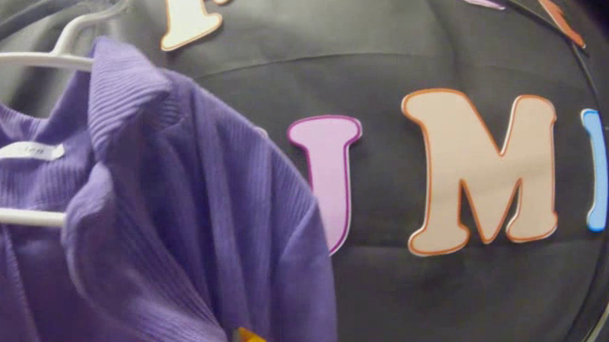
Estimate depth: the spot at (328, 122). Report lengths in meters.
It's roughly 0.480 meters from the lens.

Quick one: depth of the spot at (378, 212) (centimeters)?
Somewhere near 46.8 centimeters.

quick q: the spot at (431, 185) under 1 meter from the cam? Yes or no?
yes

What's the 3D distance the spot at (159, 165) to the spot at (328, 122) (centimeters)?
About 38.5 centimeters.

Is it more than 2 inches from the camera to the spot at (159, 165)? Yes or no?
yes

